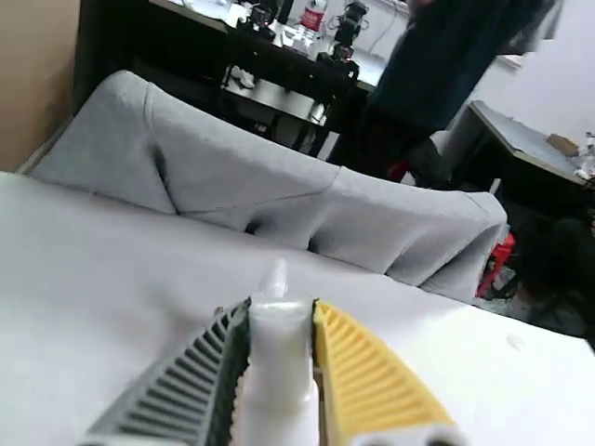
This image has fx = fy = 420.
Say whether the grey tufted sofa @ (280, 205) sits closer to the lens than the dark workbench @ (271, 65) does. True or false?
True.
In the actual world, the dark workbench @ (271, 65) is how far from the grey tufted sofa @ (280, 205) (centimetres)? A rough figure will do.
Straight line: 89 centimetres.
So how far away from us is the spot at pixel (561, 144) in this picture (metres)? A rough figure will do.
About 2.13 metres from the camera.
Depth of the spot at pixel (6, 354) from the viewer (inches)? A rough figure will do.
Around 14 inches.
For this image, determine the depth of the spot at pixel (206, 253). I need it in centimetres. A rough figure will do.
Close to 50 centimetres.
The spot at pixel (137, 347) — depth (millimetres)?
About 387 millimetres from the camera.
